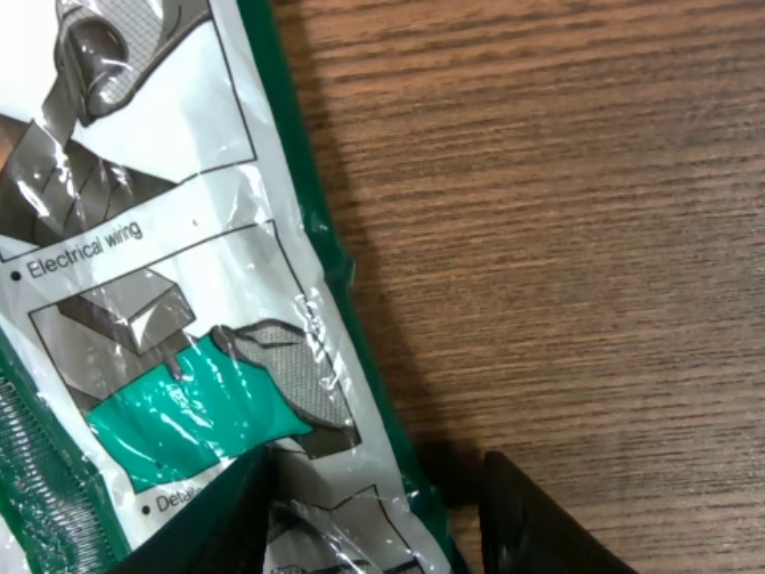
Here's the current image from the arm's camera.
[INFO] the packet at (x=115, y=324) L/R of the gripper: Left
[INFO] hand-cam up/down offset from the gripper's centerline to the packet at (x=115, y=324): 27 mm up
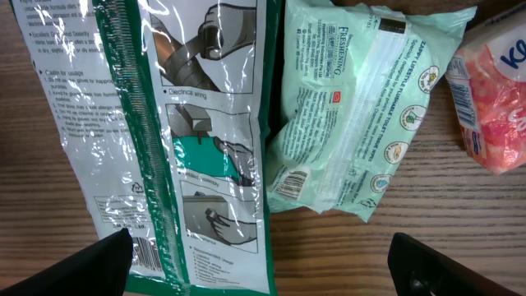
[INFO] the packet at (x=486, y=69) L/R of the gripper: Right
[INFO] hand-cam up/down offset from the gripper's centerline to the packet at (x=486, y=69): 54 mm up
